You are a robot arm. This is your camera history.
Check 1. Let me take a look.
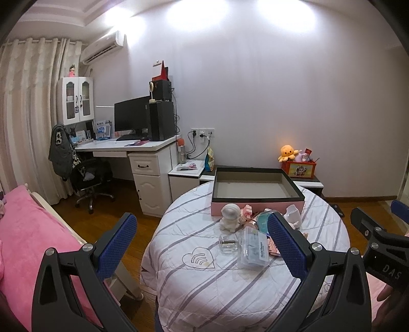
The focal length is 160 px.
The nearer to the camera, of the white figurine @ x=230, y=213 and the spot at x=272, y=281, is the spot at x=272, y=281.
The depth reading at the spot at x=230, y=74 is one hundred thirty-six centimetres.
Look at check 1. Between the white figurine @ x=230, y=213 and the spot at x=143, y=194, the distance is one hundred twenty-six centimetres.
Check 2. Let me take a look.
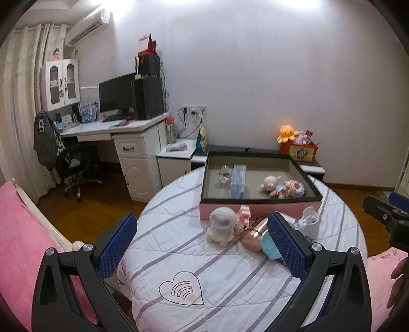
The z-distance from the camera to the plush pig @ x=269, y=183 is thirty-seven centimetres.
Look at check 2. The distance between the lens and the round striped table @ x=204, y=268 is twenty-two centimetres.
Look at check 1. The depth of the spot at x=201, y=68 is one hundred forty-one centimetres.
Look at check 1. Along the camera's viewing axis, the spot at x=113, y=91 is one hundred seventy-five centimetres out.
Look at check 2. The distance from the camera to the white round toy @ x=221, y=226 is twenty-six centimetres.
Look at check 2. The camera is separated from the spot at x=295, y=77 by one hundred eight centimetres.
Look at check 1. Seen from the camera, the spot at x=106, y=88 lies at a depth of one hundred seventy-six centimetres.
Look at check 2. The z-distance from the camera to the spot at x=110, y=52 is one hundred twenty-seven centimetres.
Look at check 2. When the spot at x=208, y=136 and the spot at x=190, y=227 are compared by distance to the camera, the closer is the spot at x=190, y=227.
